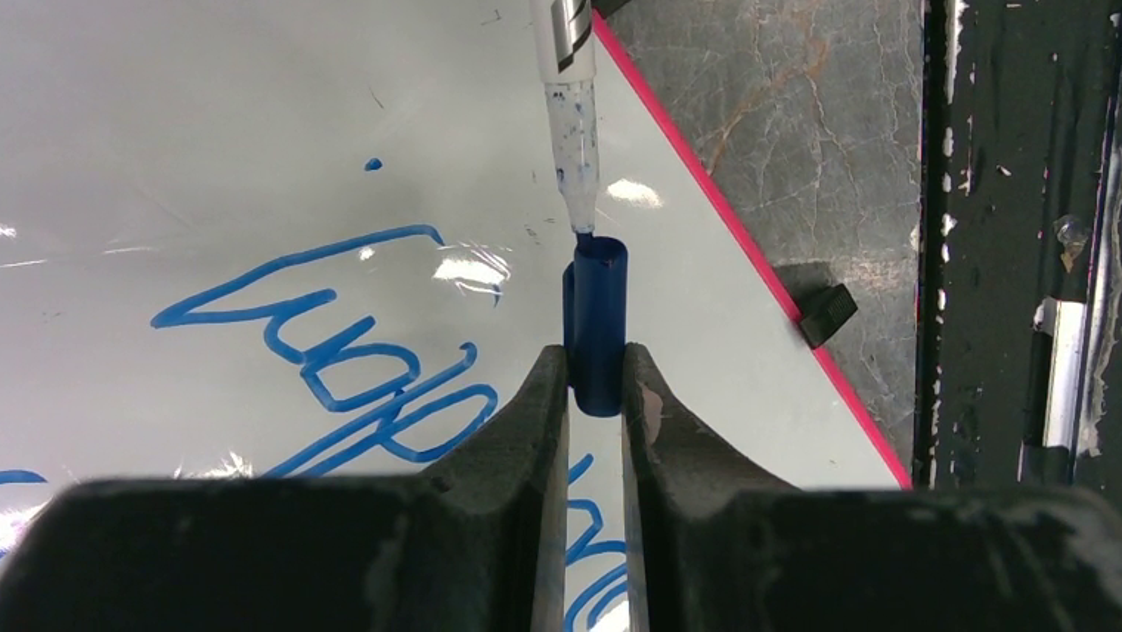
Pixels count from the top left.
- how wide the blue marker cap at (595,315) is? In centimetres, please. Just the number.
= 1.3
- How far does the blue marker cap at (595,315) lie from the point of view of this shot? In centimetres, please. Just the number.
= 13.0
